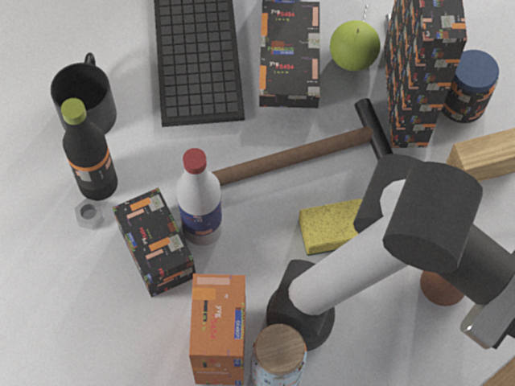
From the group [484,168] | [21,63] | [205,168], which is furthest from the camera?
[21,63]

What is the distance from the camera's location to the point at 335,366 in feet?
4.362

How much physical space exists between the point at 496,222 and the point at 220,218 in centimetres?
41.6

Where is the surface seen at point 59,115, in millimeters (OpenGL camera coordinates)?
(-301, 118, -1437)

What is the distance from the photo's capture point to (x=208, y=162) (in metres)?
1.458

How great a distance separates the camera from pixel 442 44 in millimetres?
1207

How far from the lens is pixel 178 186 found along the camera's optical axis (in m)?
1.279

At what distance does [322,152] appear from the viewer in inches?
56.90

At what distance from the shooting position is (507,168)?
1.431 m

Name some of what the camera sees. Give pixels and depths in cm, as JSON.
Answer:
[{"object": "sponge", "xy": [327, 226], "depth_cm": 137.7}, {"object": "box", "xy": [421, 65], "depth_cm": 125.2}]

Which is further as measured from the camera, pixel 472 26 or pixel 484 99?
pixel 472 26

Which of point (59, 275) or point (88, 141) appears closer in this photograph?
point (88, 141)

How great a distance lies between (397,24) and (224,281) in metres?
0.482

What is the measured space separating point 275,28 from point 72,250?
47.5 centimetres

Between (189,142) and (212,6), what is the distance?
24.7 centimetres

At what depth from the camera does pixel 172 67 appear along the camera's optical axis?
150.8 centimetres

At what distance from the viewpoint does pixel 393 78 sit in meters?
1.441

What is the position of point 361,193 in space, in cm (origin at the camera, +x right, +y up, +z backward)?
(15.8, -0.1, -143.9)
